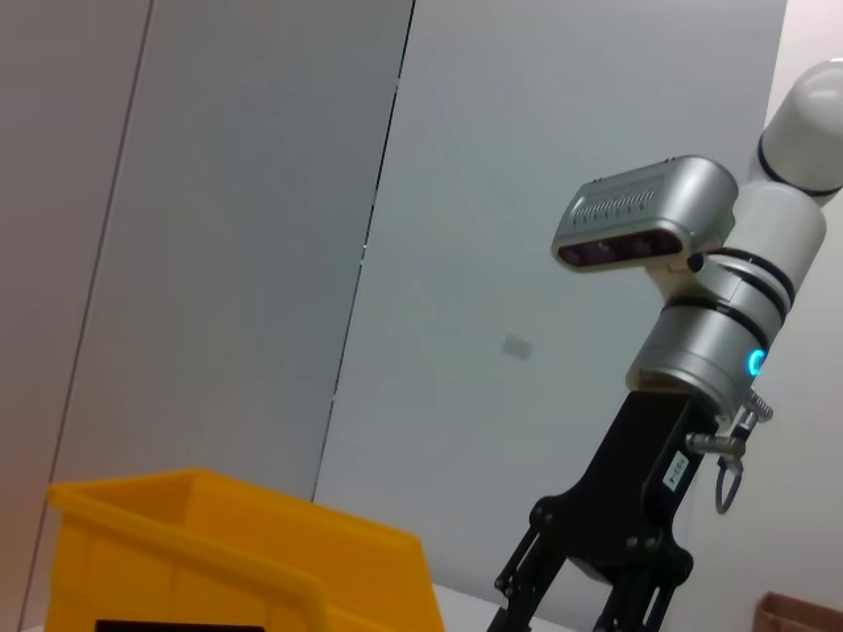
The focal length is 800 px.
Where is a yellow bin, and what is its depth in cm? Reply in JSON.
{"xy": [191, 545], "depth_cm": 43.0}
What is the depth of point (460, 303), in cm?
92.0
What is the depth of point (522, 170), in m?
0.908
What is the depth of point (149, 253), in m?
0.594
